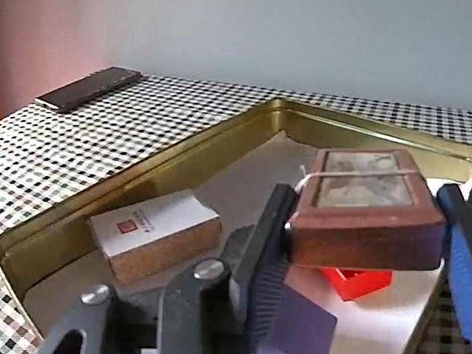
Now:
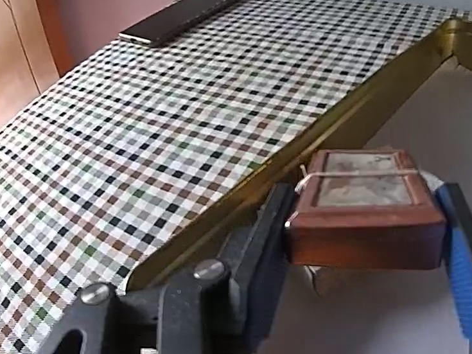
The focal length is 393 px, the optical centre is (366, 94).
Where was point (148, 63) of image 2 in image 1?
[53, 125]
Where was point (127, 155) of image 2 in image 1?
[24, 189]
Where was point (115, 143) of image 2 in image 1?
[17, 180]
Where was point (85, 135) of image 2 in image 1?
out of view
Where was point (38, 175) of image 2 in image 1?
out of view
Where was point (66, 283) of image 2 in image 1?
out of view
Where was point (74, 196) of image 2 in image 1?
out of view
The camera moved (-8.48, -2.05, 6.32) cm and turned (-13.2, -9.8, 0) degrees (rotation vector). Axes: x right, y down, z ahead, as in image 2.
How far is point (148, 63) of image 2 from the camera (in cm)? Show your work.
In image 1: (53, 125)
Lens distortion: too large to triangulate
Depth by eye: about 32.9 cm
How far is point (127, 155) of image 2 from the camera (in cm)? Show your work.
In image 1: (24, 189)
Lens distortion: too large to triangulate
Depth by eye: about 22.5 cm
